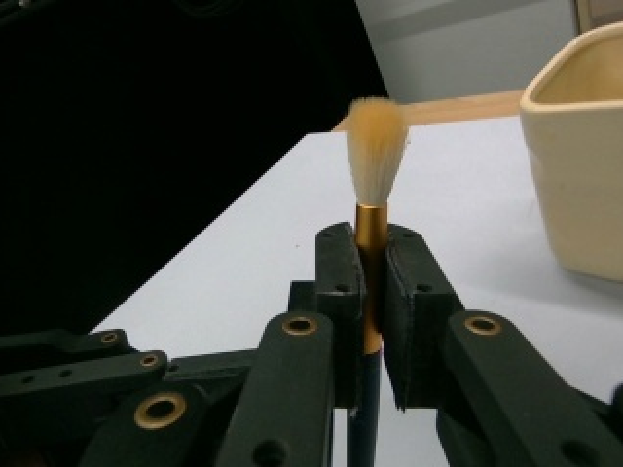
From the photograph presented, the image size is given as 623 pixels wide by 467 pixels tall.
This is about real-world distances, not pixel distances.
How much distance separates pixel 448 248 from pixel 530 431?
10.39 inches

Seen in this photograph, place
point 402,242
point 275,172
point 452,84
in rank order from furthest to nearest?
point 452,84, point 275,172, point 402,242

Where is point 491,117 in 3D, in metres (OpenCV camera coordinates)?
(0.197, -0.126, 0.452)

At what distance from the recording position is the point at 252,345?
321mm

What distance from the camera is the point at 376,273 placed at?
0.098 metres

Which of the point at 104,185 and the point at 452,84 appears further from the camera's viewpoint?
the point at 452,84

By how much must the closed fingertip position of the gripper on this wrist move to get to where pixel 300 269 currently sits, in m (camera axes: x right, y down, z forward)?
(-0.022, 0.025, 0.257)

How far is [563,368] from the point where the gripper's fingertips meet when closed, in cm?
15.0

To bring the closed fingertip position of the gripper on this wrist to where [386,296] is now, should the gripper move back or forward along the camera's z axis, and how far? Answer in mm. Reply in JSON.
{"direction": "back", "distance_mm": 19}

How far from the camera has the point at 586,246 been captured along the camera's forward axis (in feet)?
0.687

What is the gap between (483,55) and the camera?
142.2 centimetres

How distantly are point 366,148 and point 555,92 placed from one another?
17.4 cm

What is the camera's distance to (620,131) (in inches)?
6.27

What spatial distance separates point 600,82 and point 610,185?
80mm

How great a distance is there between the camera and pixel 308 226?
0.422 metres

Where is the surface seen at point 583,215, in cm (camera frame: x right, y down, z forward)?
(13.1, -0.9, 19.8)

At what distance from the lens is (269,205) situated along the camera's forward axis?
1.647 ft

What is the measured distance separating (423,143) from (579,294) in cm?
25.5

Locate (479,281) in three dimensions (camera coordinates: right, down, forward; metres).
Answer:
(0.107, 0.030, 0.264)

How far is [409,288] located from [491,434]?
0.030 metres

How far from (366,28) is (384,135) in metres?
1.759

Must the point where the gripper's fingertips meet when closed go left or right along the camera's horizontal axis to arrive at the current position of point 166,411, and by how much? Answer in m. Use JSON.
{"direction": "left", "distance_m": 0.033}

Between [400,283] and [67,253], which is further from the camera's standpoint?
[67,253]

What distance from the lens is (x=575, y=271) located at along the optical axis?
9.28 inches

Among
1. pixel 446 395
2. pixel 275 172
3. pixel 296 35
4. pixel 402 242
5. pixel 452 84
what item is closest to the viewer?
pixel 446 395

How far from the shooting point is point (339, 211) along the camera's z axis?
1.361 feet

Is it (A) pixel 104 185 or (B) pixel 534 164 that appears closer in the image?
(B) pixel 534 164
